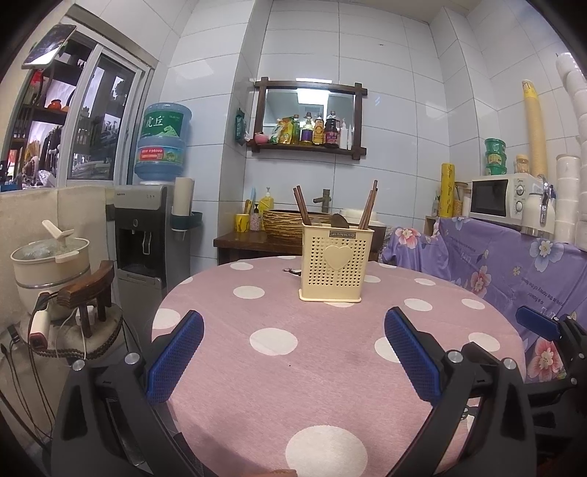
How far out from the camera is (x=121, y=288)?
883 millimetres

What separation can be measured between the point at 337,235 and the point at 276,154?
1.154 meters

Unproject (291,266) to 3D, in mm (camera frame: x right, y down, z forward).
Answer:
(-7, 64, 699)

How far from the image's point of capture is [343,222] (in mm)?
466

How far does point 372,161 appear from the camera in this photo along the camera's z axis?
4.476 feet

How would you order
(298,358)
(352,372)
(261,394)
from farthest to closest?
(298,358)
(352,372)
(261,394)

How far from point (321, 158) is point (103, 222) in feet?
4.348

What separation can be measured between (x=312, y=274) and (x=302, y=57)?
5.439ft

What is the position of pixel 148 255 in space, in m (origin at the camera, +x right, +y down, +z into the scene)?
(-0.665, 0.045, 0.874)

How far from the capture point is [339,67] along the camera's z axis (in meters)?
1.232

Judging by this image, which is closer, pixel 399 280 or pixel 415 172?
pixel 399 280

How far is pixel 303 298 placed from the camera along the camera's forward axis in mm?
456

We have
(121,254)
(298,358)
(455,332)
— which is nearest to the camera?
(298,358)

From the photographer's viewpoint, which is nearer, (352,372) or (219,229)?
(352,372)

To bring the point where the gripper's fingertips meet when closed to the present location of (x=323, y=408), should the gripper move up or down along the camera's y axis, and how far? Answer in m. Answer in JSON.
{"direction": "down", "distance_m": 0.130}

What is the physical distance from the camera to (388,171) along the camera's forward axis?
1368 mm

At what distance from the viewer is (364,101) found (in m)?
1.279

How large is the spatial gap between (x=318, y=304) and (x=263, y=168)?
1.192m

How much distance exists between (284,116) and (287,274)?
121.5 cm

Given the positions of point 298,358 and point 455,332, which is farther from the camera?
point 455,332

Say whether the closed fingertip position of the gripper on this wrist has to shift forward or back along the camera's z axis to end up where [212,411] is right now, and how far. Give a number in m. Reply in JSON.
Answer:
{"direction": "forward", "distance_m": 0.034}

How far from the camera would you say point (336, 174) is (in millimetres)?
1399

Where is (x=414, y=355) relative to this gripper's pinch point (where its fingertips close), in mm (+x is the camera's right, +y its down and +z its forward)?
(50, 10, -55)

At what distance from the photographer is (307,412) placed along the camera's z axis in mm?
178

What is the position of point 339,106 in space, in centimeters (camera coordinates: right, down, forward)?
(30.9, -95.6, 131.2)

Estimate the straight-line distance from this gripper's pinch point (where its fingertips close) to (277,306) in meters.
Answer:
0.303

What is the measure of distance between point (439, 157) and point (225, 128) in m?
1.457
